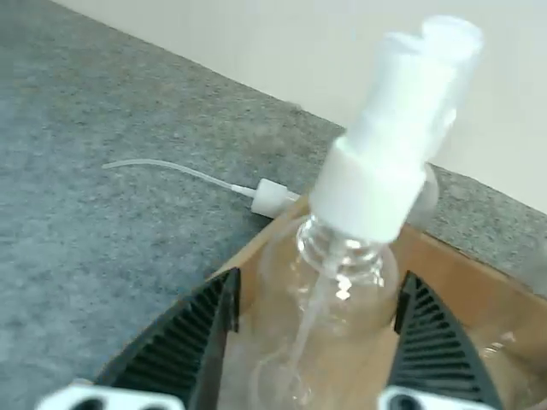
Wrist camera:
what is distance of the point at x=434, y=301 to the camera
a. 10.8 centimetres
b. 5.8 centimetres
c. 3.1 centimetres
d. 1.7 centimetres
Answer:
a.
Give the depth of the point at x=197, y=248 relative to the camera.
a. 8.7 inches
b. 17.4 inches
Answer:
a.
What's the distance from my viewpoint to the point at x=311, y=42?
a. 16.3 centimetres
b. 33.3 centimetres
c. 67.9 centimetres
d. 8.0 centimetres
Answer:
b.
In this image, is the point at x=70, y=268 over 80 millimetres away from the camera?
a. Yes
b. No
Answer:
a.
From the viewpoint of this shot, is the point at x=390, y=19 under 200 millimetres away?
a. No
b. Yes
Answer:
a.
